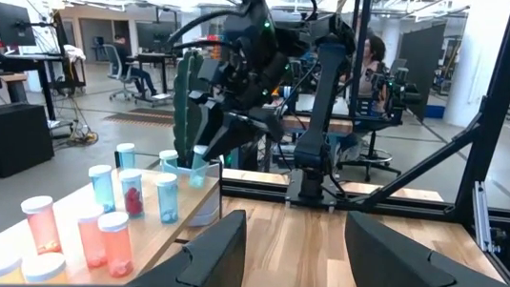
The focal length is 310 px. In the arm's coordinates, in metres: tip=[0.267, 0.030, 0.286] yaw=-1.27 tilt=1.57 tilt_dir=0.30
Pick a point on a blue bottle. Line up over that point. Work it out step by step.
Blue bottle: pixel (98, 171)
Where the gripper would land: below the picture
Offset right in the picture ≈ -0.236 m
Offset up in the picture ≈ 0.280 m
Picture right, in the arm's axes = (cos(yaw), sin(yaw)) = (cos(-1.27), sin(-1.27)) = (0.296, -0.955)
Picture up, in the arm's axes = (-sin(yaw), cos(yaw)) = (0.955, 0.296)
Move = offset right * picture right + offset up * picture up = -0.236 * (0.296, -0.955) + 0.280 * (0.955, 0.296) = (0.198, 0.308) m
Goal = tip + move = (0.267, 0.030) + (0.198, 0.308) = (0.465, 0.338) m
Length of the move = sqrt(0.198^2 + 0.308^2) = 0.366 m
Already lined up (within 0.02 m)? 0.366 >= 0.02, so no
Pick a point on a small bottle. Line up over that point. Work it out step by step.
Small bottle: pixel (37, 206)
Where the gripper would land: below the picture
Offset right in the picture ≈ -0.244 m
Offset up in the picture ≈ 0.180 m
Picture right, in the arm's axes = (cos(yaw), sin(yaw)) = (cos(-1.27), sin(-1.27)) = (0.296, -0.955)
Picture up, in the arm's axes = (-sin(yaw), cos(yaw)) = (0.955, 0.296)
Move = offset right * picture right + offset up * picture up = -0.244 * (0.296, -0.955) + 0.180 * (0.955, 0.296) = (0.100, 0.286) m
Goal = tip + move = (0.267, 0.030) + (0.100, 0.286) = (0.367, 0.316) m
Length of the move = sqrt(0.100^2 + 0.286^2) = 0.303 m
Already lined up (within 0.02 m)? 0.303 >= 0.02, so no
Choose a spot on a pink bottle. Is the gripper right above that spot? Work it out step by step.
Pink bottle: pixel (92, 241)
Where the gripper would land: below the picture
Offset right in the picture ≈ -0.187 m
Offset up in the picture ≈ 0.170 m
Picture right, in the arm's axes = (cos(yaw), sin(yaw)) = (cos(-1.27), sin(-1.27)) = (0.296, -0.955)
Picture up, in the arm's axes = (-sin(yaw), cos(yaw)) = (0.955, 0.296)
Move = offset right * picture right + offset up * picture up = -0.187 * (0.296, -0.955) + 0.170 * (0.955, 0.296) = (0.107, 0.229) m
Goal = tip + move = (0.267, 0.030) + (0.107, 0.229) = (0.374, 0.259) m
Length of the move = sqrt(0.107^2 + 0.229^2) = 0.253 m
Lined up (within 0.02 m)? 0.253 >= 0.02, so no
